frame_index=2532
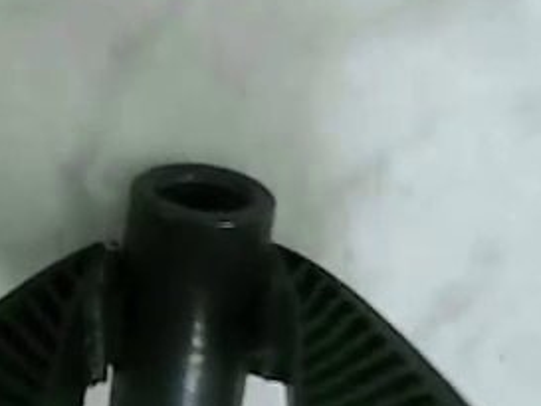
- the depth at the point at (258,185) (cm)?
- 10.9 centimetres.
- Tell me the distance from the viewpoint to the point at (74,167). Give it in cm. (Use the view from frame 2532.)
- 10.7 centimetres.
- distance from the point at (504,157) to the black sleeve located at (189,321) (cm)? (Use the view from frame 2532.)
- 4.3 centimetres.
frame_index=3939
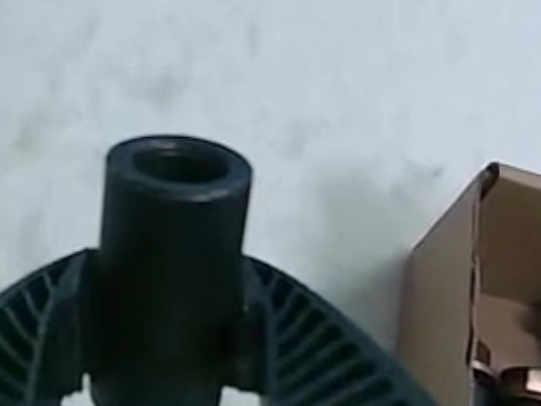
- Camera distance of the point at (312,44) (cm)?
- 29.3 centimetres.
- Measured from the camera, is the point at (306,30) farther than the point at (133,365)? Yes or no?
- Yes.
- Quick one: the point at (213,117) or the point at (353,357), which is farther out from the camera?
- The point at (213,117).
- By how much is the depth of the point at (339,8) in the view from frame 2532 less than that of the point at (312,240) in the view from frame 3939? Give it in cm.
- 15.4 centimetres.
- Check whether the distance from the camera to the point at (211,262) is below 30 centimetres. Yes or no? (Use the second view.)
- Yes.
